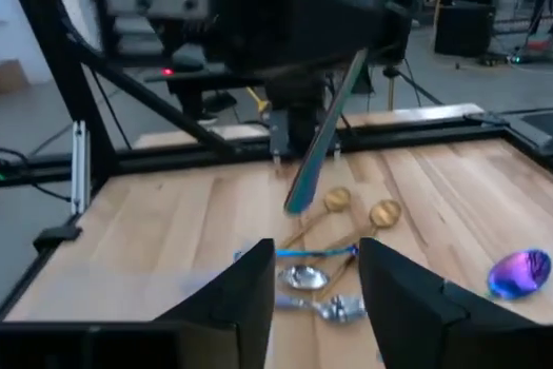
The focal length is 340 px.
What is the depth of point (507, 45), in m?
4.32
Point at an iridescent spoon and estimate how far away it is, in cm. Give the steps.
Position in the image: (519, 274)
Endpoints: (515, 253), (523, 296)
Size in the image = sqrt((523 - 515)^2 + (296 - 253)^2) = 44 px
True size ≈ 4.3 cm
Depth = focal length * true size / size in the image = 340 * 4.3 / 44 = 33.2 cm
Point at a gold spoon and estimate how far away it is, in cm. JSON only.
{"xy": [337, 198], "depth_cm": 47.6}
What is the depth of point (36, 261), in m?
0.43
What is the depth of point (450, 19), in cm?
439.4
